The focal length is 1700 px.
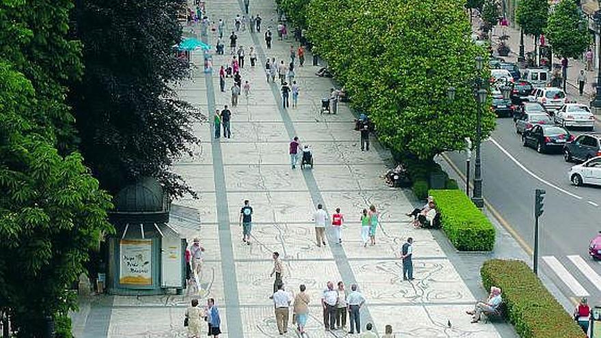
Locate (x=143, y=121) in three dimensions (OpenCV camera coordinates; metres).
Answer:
(-4.93, -1.48, 53.56)

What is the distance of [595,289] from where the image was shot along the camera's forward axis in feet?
180

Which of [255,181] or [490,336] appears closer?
[490,336]

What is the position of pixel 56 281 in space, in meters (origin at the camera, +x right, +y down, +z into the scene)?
(-5.55, 2.56, 38.69)

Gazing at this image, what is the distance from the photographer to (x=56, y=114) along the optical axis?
154 ft

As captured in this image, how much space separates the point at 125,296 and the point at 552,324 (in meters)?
13.8

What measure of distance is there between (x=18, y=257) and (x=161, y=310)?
563 inches

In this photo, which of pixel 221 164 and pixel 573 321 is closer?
pixel 573 321

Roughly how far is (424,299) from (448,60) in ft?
63.3

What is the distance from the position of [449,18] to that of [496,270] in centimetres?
2108

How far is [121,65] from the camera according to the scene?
53.5 meters

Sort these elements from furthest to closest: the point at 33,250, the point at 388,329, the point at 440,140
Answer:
the point at 440,140 → the point at 388,329 → the point at 33,250

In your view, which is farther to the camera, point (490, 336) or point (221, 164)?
point (221, 164)

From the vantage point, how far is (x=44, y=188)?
125 ft

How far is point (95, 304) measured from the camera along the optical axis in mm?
52188

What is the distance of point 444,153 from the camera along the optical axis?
78875 mm

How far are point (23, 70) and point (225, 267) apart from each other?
13.9 meters

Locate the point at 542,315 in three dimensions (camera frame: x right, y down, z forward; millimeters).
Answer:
(6776, 4090, 47625)

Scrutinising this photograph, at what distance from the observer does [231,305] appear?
52.0 m

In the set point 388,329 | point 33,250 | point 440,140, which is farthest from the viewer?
point 440,140

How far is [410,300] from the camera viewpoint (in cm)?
5262

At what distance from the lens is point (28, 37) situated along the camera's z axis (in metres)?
44.0

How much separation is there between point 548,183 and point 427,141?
6.76 metres
